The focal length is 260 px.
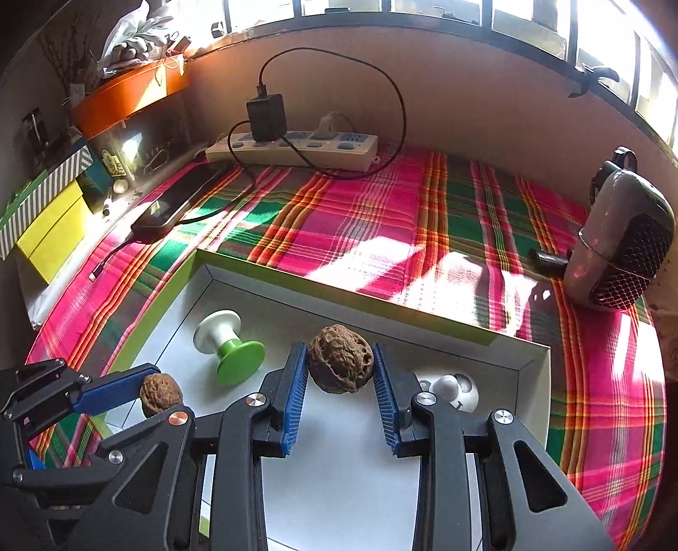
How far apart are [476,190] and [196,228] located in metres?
0.325

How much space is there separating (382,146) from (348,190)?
0.462 feet

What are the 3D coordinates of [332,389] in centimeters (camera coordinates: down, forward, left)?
(4.5, 10.5, 0.2)

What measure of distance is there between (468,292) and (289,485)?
176 mm

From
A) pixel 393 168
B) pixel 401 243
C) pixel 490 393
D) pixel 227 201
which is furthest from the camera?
pixel 393 168

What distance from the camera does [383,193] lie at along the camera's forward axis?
26.3 cm

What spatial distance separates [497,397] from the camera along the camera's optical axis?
12.7cm

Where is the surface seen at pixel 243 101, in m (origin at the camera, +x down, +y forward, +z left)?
(-0.331, 0.366, 0.169)

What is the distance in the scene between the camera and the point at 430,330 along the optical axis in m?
0.138

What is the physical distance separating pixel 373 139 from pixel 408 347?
0.907 feet

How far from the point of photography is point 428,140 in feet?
1.113

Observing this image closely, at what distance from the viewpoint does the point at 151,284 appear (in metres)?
0.198

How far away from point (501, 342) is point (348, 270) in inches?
4.68

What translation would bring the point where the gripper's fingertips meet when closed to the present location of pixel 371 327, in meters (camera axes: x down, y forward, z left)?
(-0.010, 0.027, -0.020)

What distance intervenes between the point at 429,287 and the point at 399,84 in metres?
0.306

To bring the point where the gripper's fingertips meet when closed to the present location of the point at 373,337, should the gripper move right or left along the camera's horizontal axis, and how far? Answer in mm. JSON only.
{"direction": "right", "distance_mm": 21}

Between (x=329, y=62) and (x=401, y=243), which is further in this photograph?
(x=329, y=62)

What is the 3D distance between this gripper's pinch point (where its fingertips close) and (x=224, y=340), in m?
0.063

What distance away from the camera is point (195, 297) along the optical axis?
178 mm

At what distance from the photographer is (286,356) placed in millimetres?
153

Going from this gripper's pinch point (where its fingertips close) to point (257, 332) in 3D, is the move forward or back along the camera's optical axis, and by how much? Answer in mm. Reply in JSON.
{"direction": "forward", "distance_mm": 34}

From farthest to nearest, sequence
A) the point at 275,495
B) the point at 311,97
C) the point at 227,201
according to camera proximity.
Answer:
the point at 311,97
the point at 227,201
the point at 275,495

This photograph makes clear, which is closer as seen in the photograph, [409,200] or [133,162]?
[409,200]

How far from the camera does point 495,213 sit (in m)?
0.245

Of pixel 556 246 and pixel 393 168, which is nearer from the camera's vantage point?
pixel 556 246

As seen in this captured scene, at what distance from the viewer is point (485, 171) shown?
1.013ft

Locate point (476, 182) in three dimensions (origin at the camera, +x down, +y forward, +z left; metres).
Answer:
(-0.132, 0.286, -0.181)
